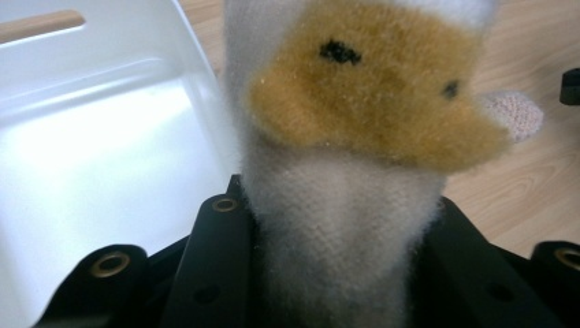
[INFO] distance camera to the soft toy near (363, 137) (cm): 6
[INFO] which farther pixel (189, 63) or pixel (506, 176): pixel (506, 176)
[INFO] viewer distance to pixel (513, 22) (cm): 38
